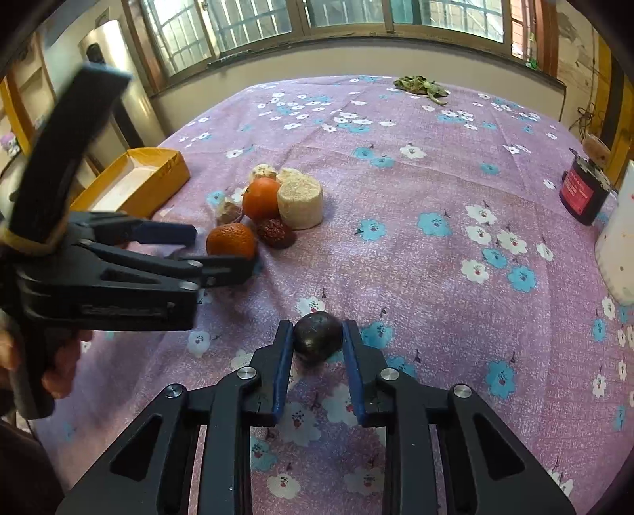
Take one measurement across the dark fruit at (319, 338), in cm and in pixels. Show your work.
Real size ≈ 2.4 cm
Edge pixels: (303, 317), (331, 354)
Size in the image = √((331 − 303)² + (354 − 317)²) = 46 px
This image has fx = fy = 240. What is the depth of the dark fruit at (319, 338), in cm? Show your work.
Distance from the camera = focal length × real size / size in the image = 240 × 2.4 / 46 = 12.5 cm
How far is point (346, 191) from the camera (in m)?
0.196
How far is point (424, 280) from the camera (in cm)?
13.8
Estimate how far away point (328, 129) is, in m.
0.278
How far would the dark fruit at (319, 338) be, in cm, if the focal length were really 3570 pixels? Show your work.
Distance from the camera = focal length × real size / size in the image = 3570 × 2.4 / 46 = 186.3 cm
